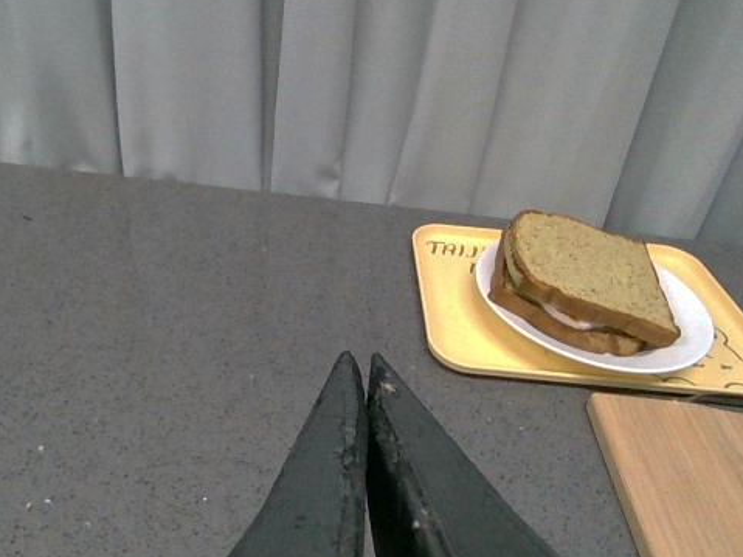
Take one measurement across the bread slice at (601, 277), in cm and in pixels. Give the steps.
Physical span ≈ 14.4 cm
Endpoints: (506, 244), (666, 300)
Span in the image = sqrt((666 - 506)^2 + (300 - 244)^2) = 170 px
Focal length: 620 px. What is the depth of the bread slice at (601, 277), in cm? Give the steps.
Depth = focal length * physical span / span in the image = 620 * 14.4 / 170 = 52.5 cm
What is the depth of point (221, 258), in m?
0.63
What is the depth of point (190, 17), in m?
0.65
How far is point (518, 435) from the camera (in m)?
0.46
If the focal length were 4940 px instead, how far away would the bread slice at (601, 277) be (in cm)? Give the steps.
Depth = focal length * physical span / span in the image = 4940 * 14.4 / 170 = 418.4 cm
